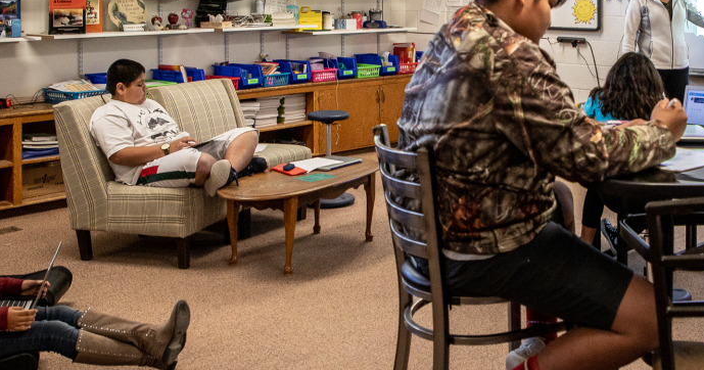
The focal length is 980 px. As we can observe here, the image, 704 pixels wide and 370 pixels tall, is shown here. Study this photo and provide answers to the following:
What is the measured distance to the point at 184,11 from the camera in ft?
22.5

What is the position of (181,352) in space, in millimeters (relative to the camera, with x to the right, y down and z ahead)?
(-609, 599, 3577)

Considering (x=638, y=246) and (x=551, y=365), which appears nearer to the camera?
(x=551, y=365)

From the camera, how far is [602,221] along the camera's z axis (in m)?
4.24

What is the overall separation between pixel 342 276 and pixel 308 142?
2837 mm

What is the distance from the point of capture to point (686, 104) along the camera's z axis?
19.8 ft

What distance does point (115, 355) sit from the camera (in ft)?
10.7

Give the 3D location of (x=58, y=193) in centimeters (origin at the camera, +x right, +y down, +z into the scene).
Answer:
(-171, 5, 585)

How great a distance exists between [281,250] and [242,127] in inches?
35.3

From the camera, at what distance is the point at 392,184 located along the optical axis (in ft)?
6.57

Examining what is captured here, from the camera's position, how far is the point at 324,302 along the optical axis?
419 centimetres

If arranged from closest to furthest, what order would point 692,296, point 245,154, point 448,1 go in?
point 692,296, point 245,154, point 448,1

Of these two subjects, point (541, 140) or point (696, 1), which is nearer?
point (541, 140)

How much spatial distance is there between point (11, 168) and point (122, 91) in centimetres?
114

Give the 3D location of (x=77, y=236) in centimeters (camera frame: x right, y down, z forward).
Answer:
(-135, 25, 491)

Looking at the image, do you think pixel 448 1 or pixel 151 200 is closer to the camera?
pixel 151 200

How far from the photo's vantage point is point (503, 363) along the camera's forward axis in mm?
3405

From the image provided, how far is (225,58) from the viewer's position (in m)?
7.24

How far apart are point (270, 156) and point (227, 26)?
1.75m

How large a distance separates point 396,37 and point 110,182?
4.11 metres

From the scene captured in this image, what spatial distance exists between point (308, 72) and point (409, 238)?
530cm

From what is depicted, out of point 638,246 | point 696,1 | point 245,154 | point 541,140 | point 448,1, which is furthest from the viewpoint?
point 448,1

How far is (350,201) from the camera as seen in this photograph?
5986 millimetres
